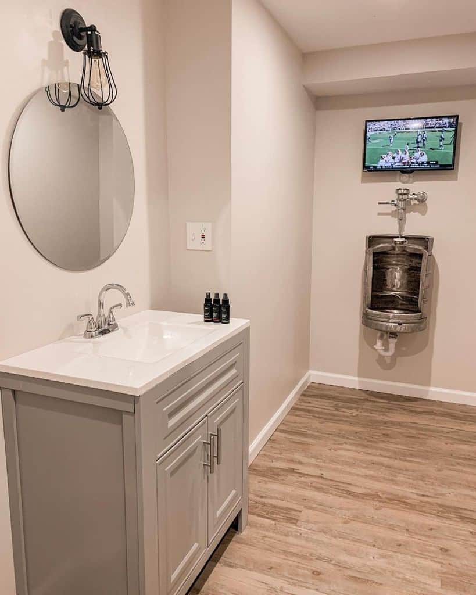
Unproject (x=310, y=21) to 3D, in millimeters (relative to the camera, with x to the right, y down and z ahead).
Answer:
(399, -1531, 2855)

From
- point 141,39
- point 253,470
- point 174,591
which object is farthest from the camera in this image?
point 253,470

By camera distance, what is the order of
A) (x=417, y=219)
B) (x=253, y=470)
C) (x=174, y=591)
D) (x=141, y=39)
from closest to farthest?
(x=174, y=591), (x=141, y=39), (x=253, y=470), (x=417, y=219)

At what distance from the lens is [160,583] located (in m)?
1.63

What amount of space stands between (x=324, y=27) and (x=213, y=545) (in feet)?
8.99

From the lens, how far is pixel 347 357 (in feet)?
13.2

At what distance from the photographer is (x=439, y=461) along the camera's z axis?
2914mm

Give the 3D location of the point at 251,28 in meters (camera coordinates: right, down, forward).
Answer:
(0.06, -1.30, 2.49)

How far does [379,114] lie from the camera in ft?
11.9

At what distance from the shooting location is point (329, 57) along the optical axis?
10.9ft

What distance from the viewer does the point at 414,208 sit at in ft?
11.9

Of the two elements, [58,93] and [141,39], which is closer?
[58,93]

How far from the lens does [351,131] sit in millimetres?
3723

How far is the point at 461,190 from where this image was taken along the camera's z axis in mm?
3518

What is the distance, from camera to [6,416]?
5.40ft

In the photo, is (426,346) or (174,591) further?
(426,346)

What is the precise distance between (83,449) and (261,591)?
938mm

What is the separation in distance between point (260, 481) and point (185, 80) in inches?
79.8

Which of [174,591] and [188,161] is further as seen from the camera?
[188,161]

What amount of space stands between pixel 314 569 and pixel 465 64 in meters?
2.83

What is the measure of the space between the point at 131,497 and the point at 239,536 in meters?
0.94

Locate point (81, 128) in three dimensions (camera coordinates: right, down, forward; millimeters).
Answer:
(-585, -634, 1928)

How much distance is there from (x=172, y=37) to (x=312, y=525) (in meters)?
2.33
